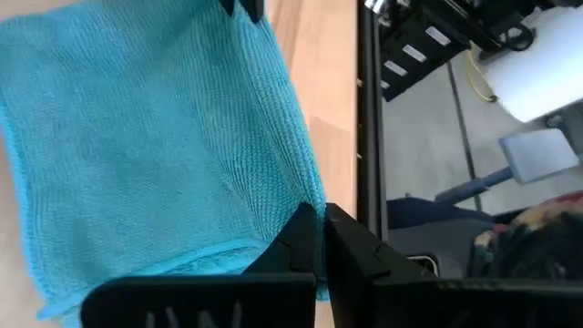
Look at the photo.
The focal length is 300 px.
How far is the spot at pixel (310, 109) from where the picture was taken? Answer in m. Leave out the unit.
0.242
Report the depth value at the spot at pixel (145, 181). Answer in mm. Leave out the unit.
159
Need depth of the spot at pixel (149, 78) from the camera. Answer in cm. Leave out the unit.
17.0
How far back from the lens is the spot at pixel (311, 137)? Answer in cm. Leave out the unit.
23.1
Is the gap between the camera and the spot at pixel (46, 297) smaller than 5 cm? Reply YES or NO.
NO
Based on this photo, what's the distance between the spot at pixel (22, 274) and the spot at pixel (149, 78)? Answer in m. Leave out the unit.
0.112
